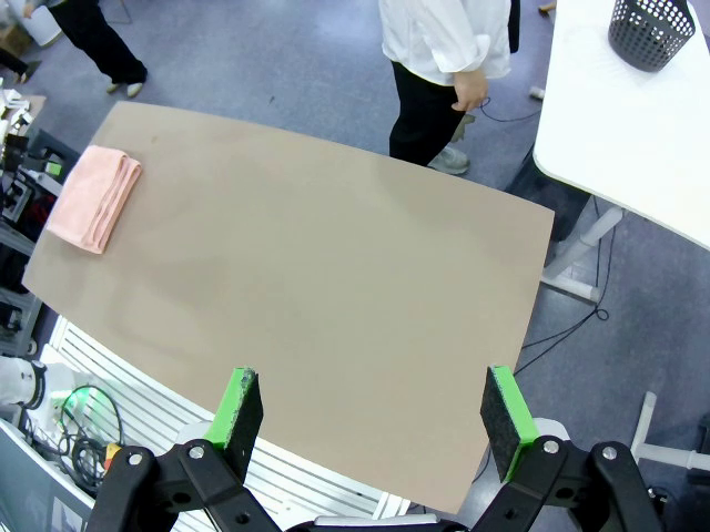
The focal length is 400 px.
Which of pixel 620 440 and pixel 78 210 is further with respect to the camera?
pixel 620 440

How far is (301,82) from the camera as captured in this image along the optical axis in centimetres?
201.1

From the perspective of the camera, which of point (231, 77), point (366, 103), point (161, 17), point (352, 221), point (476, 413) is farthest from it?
point (161, 17)

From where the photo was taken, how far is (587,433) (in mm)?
1369

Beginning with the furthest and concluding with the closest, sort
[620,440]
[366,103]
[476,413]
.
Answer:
[366,103] > [620,440] > [476,413]

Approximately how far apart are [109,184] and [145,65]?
211.3 centimetres

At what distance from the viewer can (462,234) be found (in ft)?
2.41

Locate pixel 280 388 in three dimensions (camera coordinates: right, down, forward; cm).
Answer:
(-13.8, 20.6, 69.0)

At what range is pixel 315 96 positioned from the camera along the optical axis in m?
1.97

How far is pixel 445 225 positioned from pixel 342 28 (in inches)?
77.78

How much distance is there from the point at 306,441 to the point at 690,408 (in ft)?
5.85

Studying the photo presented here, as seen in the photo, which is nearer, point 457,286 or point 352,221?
point 457,286

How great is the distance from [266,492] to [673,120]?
4.451 ft

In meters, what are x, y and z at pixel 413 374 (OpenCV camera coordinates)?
(0.097, 0.173, 0.674)

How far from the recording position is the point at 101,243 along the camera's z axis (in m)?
0.81

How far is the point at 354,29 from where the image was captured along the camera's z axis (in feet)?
6.90

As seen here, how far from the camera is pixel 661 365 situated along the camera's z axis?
1391mm

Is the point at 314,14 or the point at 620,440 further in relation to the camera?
the point at 314,14

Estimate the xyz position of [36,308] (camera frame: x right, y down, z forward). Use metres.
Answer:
(-1.764, 0.193, 1.698)

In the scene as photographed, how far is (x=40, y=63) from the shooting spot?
2.63 metres

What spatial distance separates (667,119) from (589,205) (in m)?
0.94

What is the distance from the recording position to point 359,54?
2.03 meters

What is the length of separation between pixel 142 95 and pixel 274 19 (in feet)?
3.27
